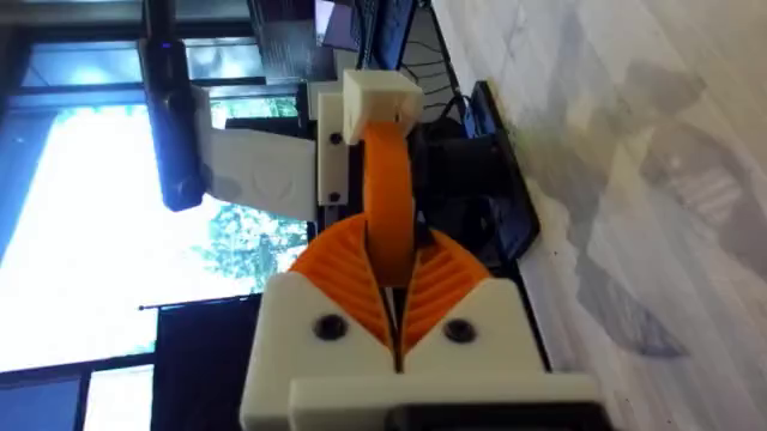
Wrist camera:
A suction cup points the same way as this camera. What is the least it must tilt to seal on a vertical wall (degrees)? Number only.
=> 8
